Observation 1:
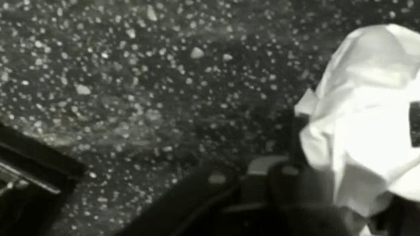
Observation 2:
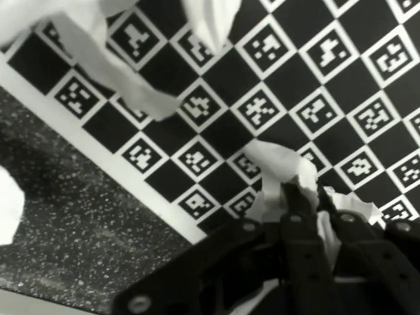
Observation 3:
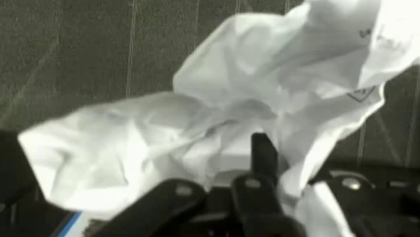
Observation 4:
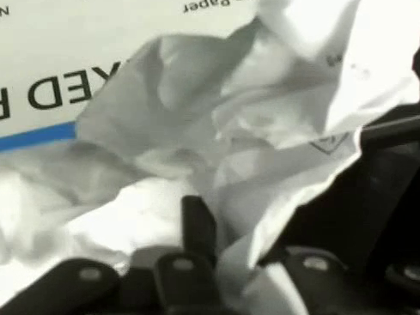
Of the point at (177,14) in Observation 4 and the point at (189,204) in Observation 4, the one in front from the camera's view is the point at (189,204) in Observation 4.
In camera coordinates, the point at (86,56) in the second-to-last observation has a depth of 1046 mm.
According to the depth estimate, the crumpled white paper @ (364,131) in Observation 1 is 129 mm from the camera.
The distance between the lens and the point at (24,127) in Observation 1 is 199 mm.
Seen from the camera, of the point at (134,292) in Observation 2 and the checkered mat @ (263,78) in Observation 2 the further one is the checkered mat @ (263,78) in Observation 2.
